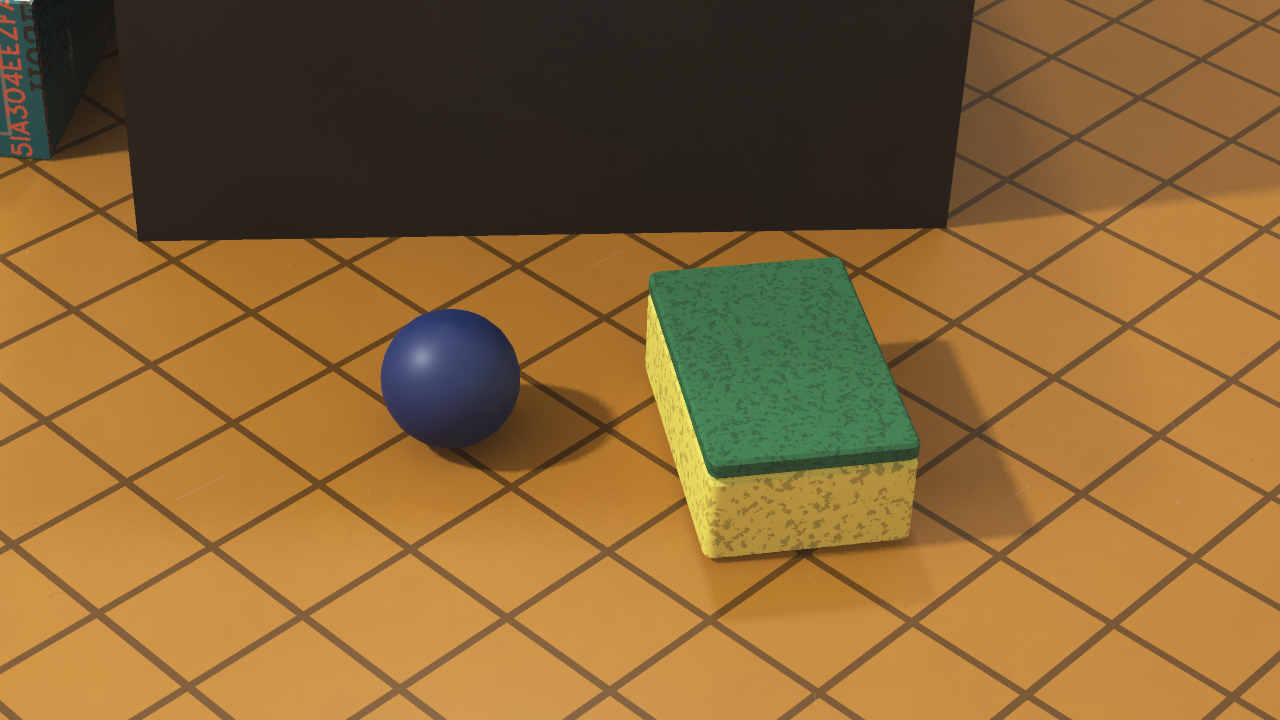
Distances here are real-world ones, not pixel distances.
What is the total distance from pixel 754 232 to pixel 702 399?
140 millimetres

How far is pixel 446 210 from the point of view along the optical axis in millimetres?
826

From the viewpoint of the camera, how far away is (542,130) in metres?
0.811

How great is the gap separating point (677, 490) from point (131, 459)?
0.510ft

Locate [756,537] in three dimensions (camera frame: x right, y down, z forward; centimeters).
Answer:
(3.2, 4.8, 70.8)

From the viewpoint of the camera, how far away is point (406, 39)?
787 mm

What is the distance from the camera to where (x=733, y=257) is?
82.8 cm

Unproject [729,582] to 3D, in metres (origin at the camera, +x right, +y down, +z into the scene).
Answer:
(0.024, 0.060, 0.705)

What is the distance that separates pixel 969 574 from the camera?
71.1 centimetres

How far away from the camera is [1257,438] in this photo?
0.763m

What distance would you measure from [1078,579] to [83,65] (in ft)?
1.289

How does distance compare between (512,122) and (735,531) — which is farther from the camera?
(512,122)

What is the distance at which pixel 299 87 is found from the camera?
0.795 meters

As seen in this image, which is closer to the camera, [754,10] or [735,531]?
[735,531]

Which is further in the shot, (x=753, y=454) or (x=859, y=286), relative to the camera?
(x=859, y=286)

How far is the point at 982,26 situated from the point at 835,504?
0.302 meters

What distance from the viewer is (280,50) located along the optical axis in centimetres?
78.6
